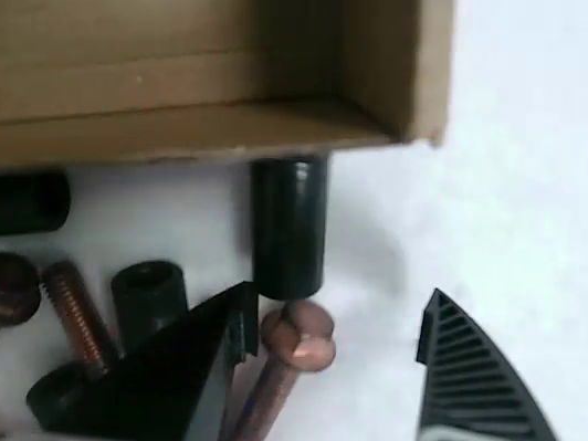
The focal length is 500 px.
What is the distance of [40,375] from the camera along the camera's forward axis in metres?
0.15

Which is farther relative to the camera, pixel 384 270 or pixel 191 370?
pixel 384 270

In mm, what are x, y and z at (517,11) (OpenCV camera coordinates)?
(51, -48, 117)

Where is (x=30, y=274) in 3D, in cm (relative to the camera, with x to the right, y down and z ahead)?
(-7.1, 1.5, 13.4)

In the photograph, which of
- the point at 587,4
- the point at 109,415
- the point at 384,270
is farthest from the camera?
the point at 384,270

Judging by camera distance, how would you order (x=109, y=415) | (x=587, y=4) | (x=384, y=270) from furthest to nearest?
(x=384, y=270) → (x=587, y=4) → (x=109, y=415)

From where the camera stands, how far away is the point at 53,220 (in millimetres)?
128

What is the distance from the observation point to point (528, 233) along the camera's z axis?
13.6 cm

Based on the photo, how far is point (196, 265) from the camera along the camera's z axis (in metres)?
0.14

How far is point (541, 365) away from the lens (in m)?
0.15

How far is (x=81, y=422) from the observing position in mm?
85

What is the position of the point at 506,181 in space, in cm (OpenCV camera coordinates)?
(5.5, -1.0, 13.1)

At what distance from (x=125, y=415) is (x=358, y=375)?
8.8 centimetres

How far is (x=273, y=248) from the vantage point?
12.9cm

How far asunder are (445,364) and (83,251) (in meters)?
0.10

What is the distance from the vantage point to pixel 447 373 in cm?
9.9

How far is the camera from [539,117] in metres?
0.12

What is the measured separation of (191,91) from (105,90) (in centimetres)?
2.2

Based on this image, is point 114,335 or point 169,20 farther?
point 114,335

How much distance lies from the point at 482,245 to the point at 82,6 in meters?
0.12

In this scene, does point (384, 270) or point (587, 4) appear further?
point (384, 270)

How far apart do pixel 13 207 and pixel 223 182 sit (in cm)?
5.2

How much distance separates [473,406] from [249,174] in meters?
0.07
